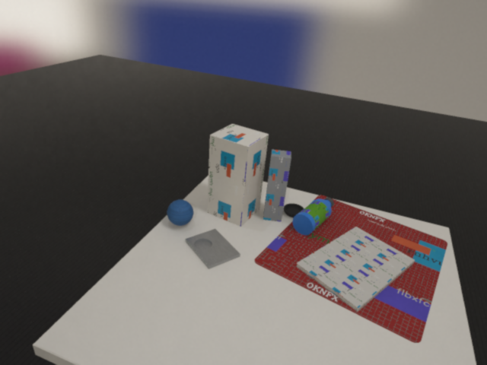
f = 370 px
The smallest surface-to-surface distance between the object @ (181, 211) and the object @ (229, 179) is 52 millimetres.
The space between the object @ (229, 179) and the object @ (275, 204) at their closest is 15 millimetres.
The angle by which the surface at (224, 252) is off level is 0 degrees.
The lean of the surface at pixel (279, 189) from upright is 0 degrees.
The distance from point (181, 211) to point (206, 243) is 101 millimetres.
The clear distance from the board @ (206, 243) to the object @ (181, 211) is 44 millimetres.
